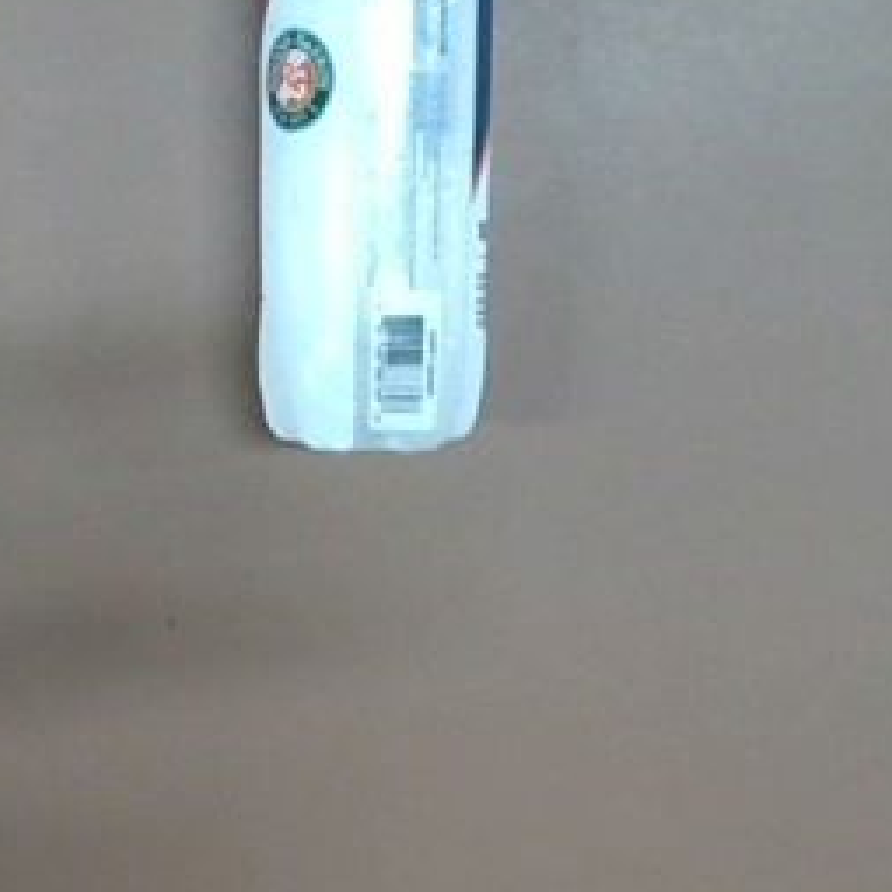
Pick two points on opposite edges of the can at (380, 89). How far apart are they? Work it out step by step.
Real span ~ 6.9 cm
Edges: (260, 89), (487, 89)
Span in the image = 487 - 260 = 227 px
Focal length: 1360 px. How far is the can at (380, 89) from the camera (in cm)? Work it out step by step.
Depth = focal length * real span / span in the image = 1360 * 6.9 / 227 = 41.3 cm
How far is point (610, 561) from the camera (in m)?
0.507
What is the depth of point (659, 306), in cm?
48.3
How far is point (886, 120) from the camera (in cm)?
46.6
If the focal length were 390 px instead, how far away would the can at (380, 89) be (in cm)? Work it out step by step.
Depth = focal length * real span / span in the image = 390 * 6.9 / 227 = 11.9 cm
